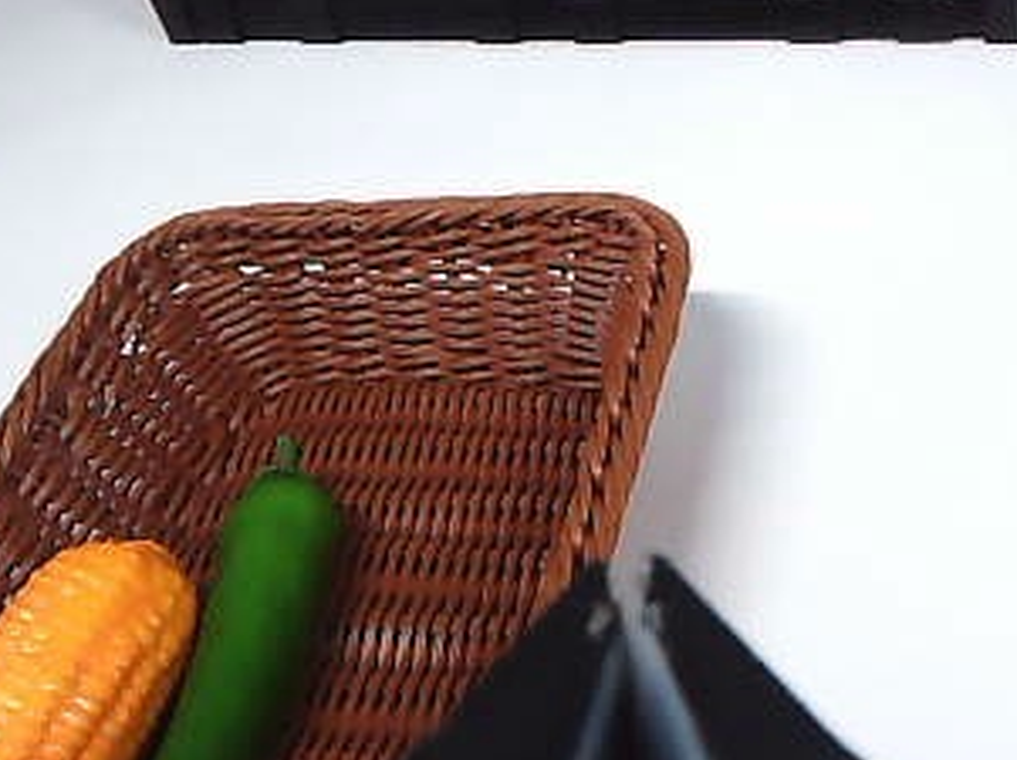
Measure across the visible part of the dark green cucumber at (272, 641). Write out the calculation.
Physical size ≈ 3.3 cm
Edge pixels: (201, 617), (319, 657)
Size in pixels = √((319 − 201)² + (657 − 617)²) = 125 px
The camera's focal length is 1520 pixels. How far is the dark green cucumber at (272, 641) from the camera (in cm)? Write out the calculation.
Depth = focal length × physical size / size in pixels = 1520 × 3.3 / 125 = 40.1 cm
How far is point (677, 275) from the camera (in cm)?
43.1
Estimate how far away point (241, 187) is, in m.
0.63
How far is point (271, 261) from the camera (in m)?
0.49
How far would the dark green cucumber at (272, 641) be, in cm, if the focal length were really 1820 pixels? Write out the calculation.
Depth = focal length × physical size / size in pixels = 1820 × 3.3 / 125 = 48.0 cm
